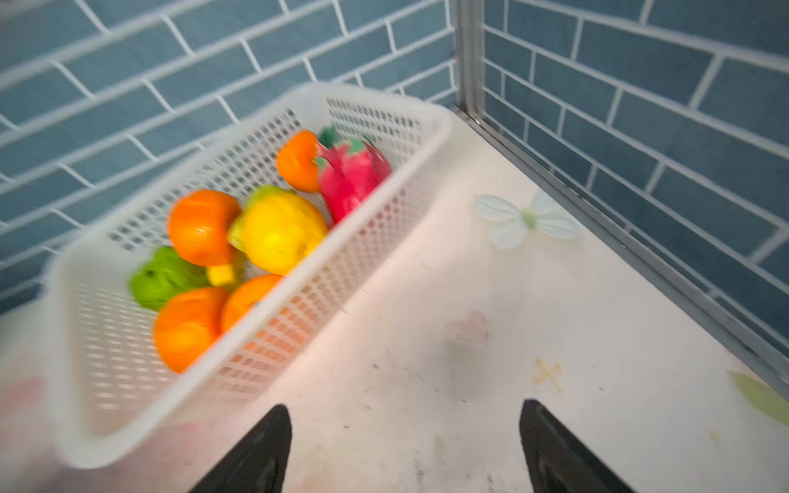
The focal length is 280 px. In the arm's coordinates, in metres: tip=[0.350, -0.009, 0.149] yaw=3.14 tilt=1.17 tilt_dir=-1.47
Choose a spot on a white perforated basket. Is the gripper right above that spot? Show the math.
White perforated basket: pixel (116, 394)
Going straight down, the gripper lands at: (444, 458)
Offset right in the image ≈ -0.214 m
Offset up in the image ≈ 0.030 m
Image right, in the arm's axes = (cos(yaw), sin(yaw)) = (cos(3.14), sin(3.14)) = (-1.000, 0.002)
Image up, in the arm's axes = (-sin(yaw), cos(yaw)) = (-0.002, -1.000)
Move = offset right * image right + offset up * image up = -0.214 * (-1.000, 0.002) + 0.030 * (-0.002, -1.000) = (0.214, -0.030) m
Goal = tip + move = (0.350, -0.009) + (0.214, -0.030) = (0.564, -0.039) m
Length of the move = sqrt(0.214^2 + (-0.030)^2) = 0.216 m
Lined up (within 0.02 m)? 0.216 >= 0.02, so no
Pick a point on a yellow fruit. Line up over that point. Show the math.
Yellow fruit: pixel (286, 228)
Going straight down, the gripper lands at: (444, 458)
Offset right in the image ≈ -0.114 m
Offset up in the image ≈ 0.151 m
Image right, in the arm's axes = (cos(yaw), sin(yaw)) = (cos(3.14), sin(3.14)) = (-1.000, 0.002)
Image up, in the arm's axes = (-sin(yaw), cos(yaw)) = (-0.002, -1.000)
Move = offset right * image right + offset up * image up = -0.114 * (-1.000, 0.002) + 0.151 * (-0.002, -1.000) = (0.114, -0.151) m
Goal = tip + move = (0.350, -0.009) + (0.114, -0.151) = (0.464, -0.160) m
Length of the move = sqrt(0.114^2 + (-0.151)^2) = 0.189 m
Lined up before moving (within 0.02 m)? 0.189 >= 0.02, so no
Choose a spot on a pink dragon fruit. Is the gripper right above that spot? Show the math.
Pink dragon fruit: pixel (351, 165)
Going straight down, the gripper lands at: (444, 458)
Offset right in the image ≈ -0.060 m
Offset up in the image ≈ 0.222 m
Image right, in the arm's axes = (cos(yaw), sin(yaw)) = (cos(3.14), sin(3.14)) = (-1.000, 0.002)
Image up, in the arm's axes = (-sin(yaw), cos(yaw)) = (-0.002, -1.000)
Move = offset right * image right + offset up * image up = -0.060 * (-1.000, 0.002) + 0.222 * (-0.002, -1.000) = (0.060, -0.222) m
Goal = tip + move = (0.350, -0.009) + (0.060, -0.222) = (0.410, -0.231) m
Length of the move = sqrt(0.060^2 + (-0.222)^2) = 0.230 m
Lined up (within 0.02 m)? 0.230 >= 0.02, so no
